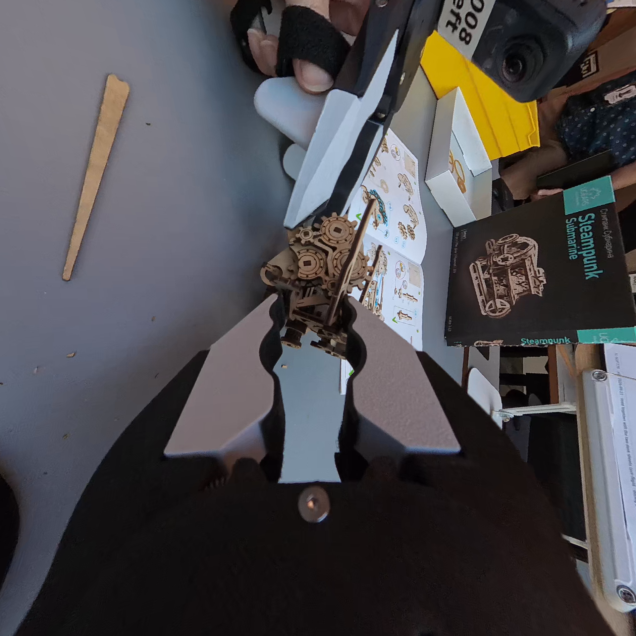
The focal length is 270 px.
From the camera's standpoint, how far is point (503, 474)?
5.8 centimetres

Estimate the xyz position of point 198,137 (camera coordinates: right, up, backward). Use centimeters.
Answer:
(-7.1, 10.8, -15.9)

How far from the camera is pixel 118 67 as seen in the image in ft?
0.441

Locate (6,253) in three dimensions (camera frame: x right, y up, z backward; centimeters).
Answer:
(-12.0, 2.5, -10.3)

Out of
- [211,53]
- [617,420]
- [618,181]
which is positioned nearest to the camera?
[211,53]

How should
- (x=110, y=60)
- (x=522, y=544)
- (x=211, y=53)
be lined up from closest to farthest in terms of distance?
1. (x=522, y=544)
2. (x=110, y=60)
3. (x=211, y=53)

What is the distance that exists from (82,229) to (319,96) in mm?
130

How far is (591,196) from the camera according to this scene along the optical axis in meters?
0.305

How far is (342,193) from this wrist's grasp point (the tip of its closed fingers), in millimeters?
82

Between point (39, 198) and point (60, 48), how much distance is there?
7.2 centimetres

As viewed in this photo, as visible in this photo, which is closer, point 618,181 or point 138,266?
point 138,266

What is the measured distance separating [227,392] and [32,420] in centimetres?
8.9

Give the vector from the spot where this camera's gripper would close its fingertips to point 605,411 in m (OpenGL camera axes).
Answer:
(0.302, -0.111, -0.126)

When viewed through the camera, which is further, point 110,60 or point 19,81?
point 110,60

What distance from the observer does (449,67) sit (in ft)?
1.286

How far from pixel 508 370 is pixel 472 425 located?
304.0 centimetres

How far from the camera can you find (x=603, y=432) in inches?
10.70

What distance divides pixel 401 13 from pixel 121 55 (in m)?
0.139

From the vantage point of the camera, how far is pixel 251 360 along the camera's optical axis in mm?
89

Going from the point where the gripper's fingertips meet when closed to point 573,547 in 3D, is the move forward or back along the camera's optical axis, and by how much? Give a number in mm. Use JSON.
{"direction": "forward", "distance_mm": 687}

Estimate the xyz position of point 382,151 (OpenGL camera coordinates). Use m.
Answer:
(0.071, 0.185, -0.297)

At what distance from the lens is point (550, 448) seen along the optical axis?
40.40 inches

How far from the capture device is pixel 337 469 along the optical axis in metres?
0.207

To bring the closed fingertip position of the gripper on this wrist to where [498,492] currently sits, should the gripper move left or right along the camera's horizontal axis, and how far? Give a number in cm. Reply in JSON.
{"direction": "right", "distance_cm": 3.9}

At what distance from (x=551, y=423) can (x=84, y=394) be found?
1440 mm

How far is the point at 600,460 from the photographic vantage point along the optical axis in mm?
267

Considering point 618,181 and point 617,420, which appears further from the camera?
point 618,181
